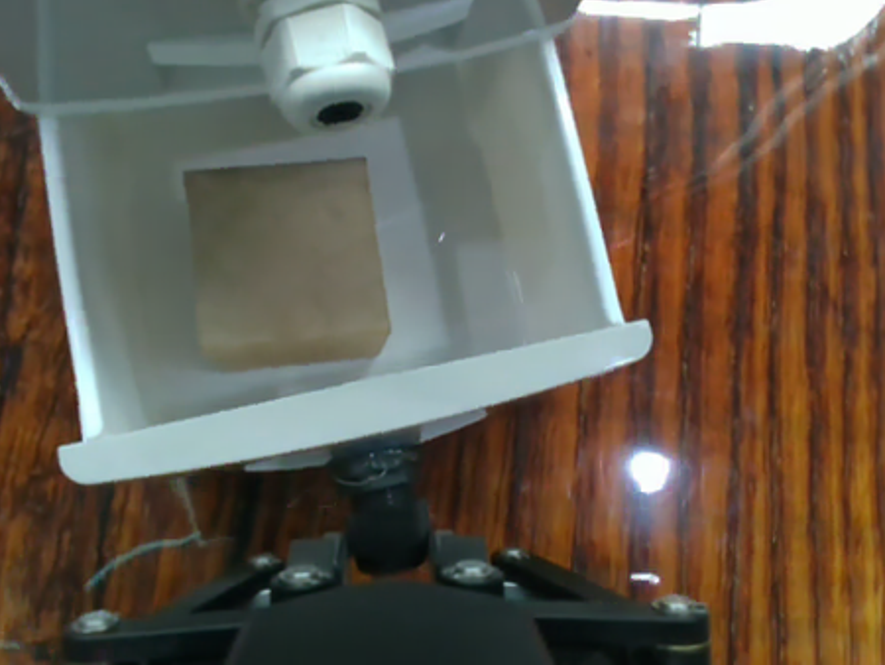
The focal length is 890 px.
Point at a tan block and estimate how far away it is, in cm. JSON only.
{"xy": [286, 248], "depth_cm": 27.3}
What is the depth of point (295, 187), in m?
0.28
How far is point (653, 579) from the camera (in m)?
0.35
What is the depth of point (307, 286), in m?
0.27
